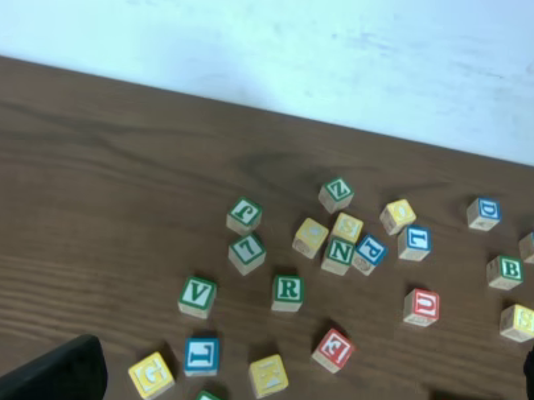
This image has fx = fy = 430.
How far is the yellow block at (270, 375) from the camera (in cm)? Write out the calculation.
Real size: about 3.3 cm
Edges: (251, 382), (285, 370)
Size in the image = sqrt((285 - 251)^2 + (382 - 370)^2) = 36 px
Depth = focal length * real size / size in the image = 430 * 3.3 / 36 = 39.4 cm
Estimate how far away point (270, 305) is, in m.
0.47
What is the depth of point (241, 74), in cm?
56.7
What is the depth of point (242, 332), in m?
0.45
